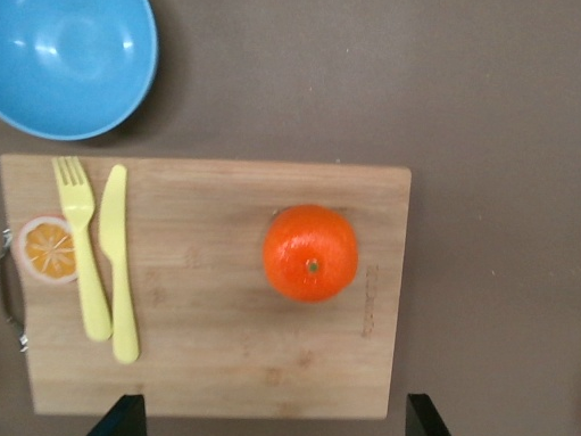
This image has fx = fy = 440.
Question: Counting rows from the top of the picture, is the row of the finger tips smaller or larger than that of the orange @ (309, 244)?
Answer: larger

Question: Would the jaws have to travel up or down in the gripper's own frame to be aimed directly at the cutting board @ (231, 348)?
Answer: down

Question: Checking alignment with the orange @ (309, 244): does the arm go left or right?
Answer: right

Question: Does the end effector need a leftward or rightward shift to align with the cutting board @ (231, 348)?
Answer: left

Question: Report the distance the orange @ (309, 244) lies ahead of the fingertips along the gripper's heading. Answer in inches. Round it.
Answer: approx. 6 inches

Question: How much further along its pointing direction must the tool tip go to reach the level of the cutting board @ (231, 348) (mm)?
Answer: approx. 226 millimetres

